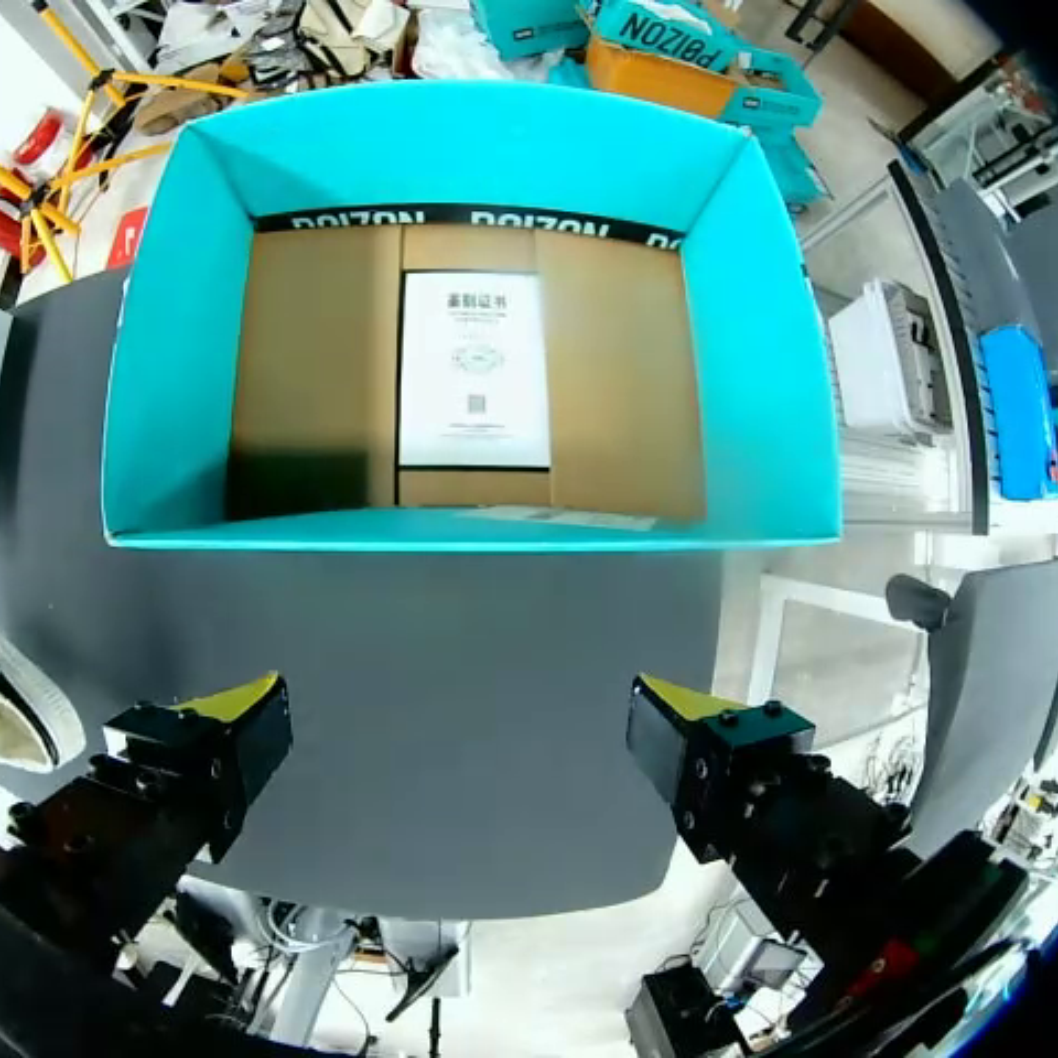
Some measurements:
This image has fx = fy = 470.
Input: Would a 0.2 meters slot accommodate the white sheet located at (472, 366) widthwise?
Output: Yep.
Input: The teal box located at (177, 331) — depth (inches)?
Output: Roughly 9.6 inches.
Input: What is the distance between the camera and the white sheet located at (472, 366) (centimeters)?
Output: Roughly 34.7 centimeters.
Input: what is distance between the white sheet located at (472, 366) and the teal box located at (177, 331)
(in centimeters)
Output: Roughly 22.0 centimeters.
